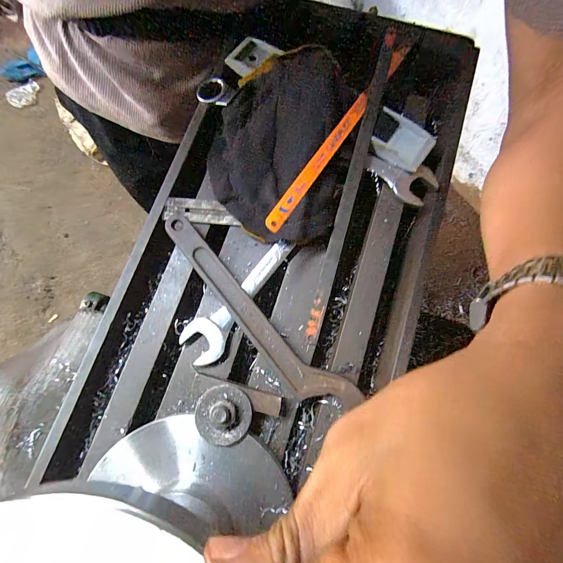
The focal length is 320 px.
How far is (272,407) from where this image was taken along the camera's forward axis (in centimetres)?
25.1

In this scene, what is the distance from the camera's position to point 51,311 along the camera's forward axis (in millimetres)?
1253

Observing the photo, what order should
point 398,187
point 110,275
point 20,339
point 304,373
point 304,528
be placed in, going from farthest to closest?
point 110,275, point 20,339, point 398,187, point 304,373, point 304,528

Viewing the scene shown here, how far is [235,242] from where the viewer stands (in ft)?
0.978

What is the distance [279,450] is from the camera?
0.848 feet

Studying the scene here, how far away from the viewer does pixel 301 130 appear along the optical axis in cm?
29.8

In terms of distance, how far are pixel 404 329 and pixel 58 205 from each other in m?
1.582

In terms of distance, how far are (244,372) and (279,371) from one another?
0.151ft

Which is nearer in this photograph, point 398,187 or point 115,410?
point 115,410

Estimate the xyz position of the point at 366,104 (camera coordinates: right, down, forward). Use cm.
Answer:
(8.0, -16.6, 29.8)

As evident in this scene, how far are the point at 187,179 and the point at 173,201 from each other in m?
0.026

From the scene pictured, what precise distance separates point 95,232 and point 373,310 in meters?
1.434

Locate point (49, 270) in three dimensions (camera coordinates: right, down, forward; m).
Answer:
(-0.960, -0.047, 1.315)

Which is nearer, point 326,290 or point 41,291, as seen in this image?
point 326,290

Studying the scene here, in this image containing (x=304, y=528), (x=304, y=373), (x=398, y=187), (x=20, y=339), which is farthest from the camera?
(x=20, y=339)

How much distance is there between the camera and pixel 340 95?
30.4 centimetres

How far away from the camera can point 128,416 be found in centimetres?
26.5

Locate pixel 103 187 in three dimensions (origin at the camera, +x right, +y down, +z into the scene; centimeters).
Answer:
(-79.9, -42.1, 142.3)

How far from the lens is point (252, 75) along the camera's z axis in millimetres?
313

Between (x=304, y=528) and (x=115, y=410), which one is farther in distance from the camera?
(x=115, y=410)

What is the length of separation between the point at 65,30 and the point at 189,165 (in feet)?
0.856

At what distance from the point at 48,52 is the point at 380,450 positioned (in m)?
0.573

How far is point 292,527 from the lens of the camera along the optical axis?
0.310ft
